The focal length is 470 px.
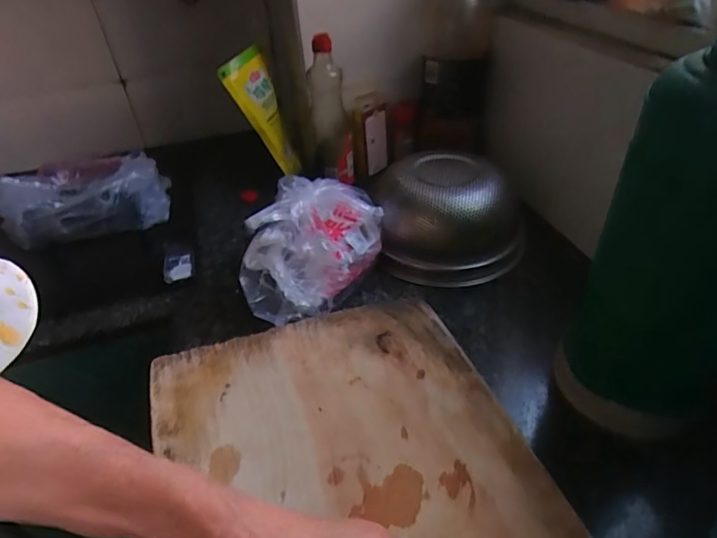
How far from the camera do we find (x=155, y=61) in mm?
904

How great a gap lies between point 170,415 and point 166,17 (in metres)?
0.733

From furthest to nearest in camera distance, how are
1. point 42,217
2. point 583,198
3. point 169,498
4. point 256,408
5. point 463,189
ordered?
point 583,198 → point 42,217 → point 463,189 → point 256,408 → point 169,498

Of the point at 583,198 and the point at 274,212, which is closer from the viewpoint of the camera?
the point at 274,212

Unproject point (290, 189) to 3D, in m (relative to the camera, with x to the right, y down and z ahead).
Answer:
(-0.082, -0.095, 0.563)

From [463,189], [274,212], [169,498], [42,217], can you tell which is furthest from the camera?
[42,217]

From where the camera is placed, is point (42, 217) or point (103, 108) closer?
point (42, 217)

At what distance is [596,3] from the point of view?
1.787ft

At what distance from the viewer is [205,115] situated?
99.0 cm

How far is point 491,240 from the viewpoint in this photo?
59.7cm

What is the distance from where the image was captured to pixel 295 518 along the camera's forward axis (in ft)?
0.879

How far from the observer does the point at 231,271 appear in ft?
2.098

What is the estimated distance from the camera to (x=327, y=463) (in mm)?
392

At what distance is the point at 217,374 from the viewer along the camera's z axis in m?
0.459

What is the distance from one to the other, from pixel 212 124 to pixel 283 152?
32.5cm

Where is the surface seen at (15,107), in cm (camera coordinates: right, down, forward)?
(-66.2, -31.3, 90.4)

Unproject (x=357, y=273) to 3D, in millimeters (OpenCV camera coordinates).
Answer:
(-1, 6, 579)

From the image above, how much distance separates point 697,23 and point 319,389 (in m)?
0.500

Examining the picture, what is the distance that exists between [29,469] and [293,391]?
8.85 inches

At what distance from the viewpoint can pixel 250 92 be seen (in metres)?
0.719

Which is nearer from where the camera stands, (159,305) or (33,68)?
(159,305)

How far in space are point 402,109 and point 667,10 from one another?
39.2 centimetres

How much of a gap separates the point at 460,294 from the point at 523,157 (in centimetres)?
35.7
